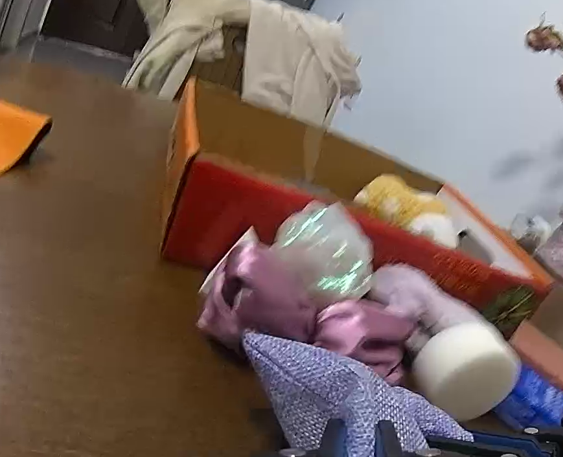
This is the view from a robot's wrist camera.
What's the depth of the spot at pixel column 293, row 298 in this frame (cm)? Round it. 23 centimeters
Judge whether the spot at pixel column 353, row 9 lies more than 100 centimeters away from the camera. yes
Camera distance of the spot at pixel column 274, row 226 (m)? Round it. 0.30 meters
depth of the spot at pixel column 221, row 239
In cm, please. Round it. 30 centimeters
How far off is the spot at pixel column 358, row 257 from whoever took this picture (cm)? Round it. 26 centimeters
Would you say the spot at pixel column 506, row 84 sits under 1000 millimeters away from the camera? no
